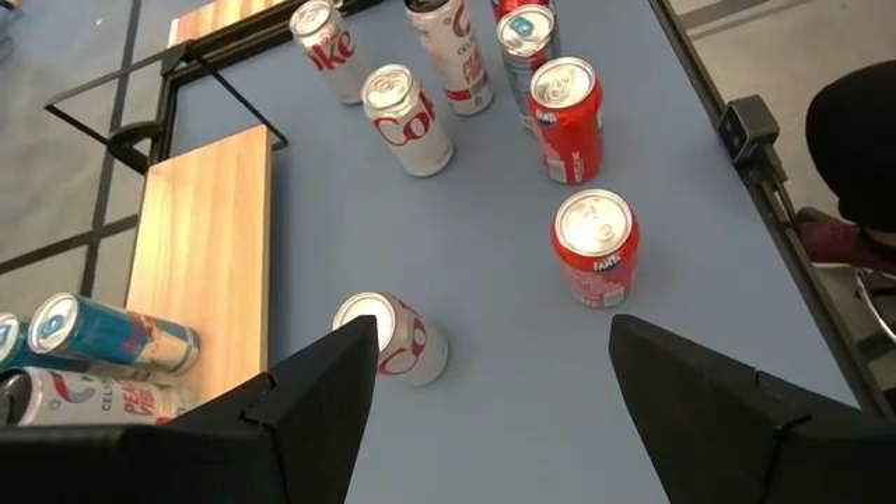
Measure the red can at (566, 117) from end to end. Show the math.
True size ≈ 12.1 cm
Opposite edges: (566, 58), (566, 182)
Size in the image = 182 - 58 = 124 px
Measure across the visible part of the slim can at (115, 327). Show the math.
True size ≈ 4.8 cm
Opposite edges: (110, 362), (118, 308)
Size in the image = √((118 - 110)² + (362 - 308)²) = 55 px
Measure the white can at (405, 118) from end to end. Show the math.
True size ≈ 12.9 cm
Opposite edges: (373, 72), (441, 168)
Size in the image = √((441 - 373)² + (168 - 72)²) = 118 px
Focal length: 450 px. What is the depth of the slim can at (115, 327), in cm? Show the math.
Distance = focal length · true size / size in the image = 450 · 4.8 / 55 = 39.3 cm
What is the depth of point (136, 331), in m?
0.419
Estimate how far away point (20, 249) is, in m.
2.031
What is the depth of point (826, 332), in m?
0.354
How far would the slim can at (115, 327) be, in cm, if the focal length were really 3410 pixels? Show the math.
Distance = focal length · true size / size in the image = 3410 · 4.8 / 55 = 297.6 cm
